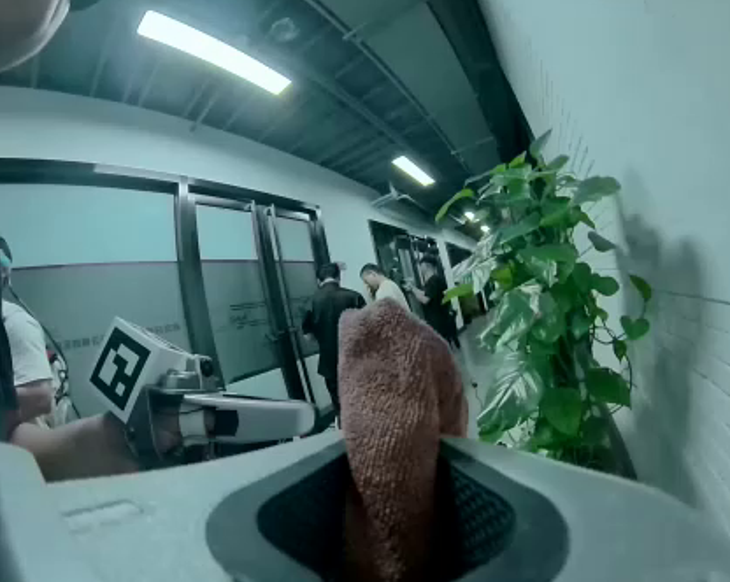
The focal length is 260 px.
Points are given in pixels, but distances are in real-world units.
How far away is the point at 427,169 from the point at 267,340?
353.6 cm

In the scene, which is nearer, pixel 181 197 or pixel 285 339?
pixel 181 197

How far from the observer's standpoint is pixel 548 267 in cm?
51.0

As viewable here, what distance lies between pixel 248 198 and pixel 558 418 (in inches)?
116.52

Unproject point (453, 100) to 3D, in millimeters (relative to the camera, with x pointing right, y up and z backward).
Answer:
(879, 2005, -2338)

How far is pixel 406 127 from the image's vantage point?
124.35 inches

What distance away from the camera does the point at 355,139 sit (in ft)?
10.647

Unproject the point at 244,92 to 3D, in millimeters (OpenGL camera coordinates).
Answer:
(-1177, 1876, -2109)

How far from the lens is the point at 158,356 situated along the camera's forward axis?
0.183 meters

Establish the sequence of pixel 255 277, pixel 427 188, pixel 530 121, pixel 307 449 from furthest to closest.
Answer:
pixel 427 188 > pixel 255 277 > pixel 530 121 > pixel 307 449

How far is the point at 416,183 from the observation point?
183.11 inches

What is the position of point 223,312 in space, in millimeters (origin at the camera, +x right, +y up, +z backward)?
(-1227, -185, -2193)

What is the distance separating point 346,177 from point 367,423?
4.466 metres

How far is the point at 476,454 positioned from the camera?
2.96 inches

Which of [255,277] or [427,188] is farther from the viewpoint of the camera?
[427,188]

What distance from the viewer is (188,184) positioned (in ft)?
6.935

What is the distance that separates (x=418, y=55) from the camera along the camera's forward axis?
1742 millimetres

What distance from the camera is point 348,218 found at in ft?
12.795

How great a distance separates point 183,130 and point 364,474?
124.99 inches

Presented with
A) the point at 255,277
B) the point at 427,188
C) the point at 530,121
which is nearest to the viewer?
the point at 530,121

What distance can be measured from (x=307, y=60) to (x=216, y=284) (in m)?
2.142

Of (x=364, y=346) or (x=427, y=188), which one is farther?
(x=427, y=188)

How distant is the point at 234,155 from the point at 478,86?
2.789 metres
